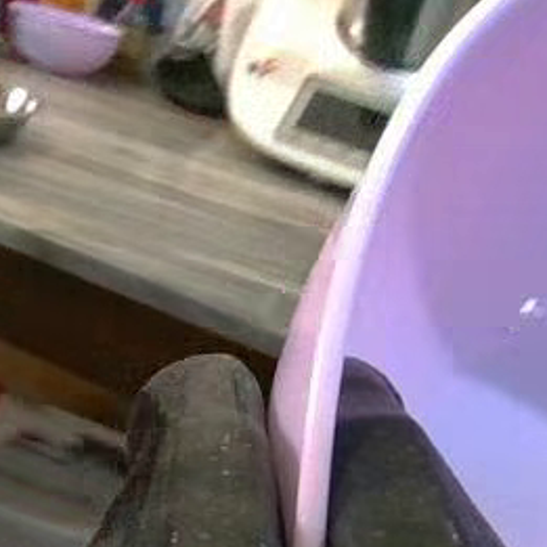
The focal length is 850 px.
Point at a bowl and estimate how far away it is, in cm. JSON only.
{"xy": [70, 45], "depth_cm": 98.3}
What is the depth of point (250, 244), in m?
0.583
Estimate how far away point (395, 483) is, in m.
0.066
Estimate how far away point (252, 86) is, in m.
0.847
